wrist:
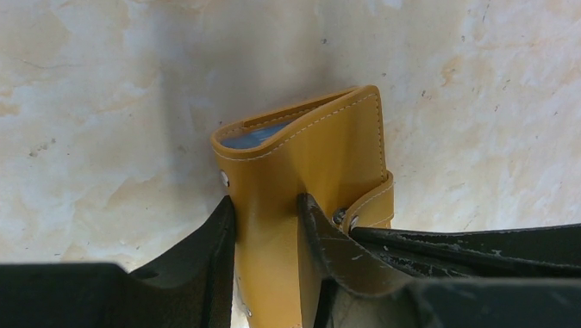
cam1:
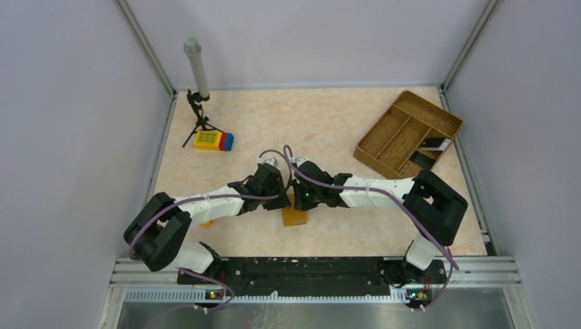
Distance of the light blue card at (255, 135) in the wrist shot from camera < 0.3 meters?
Yep
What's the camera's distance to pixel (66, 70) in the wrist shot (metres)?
0.11 meters
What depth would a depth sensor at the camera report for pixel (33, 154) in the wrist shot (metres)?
0.11 meters
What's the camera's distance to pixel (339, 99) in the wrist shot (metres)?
0.14 meters
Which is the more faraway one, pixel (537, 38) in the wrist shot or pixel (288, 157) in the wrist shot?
Pixel (537, 38) in the wrist shot
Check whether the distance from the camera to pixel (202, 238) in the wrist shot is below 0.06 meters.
Nope
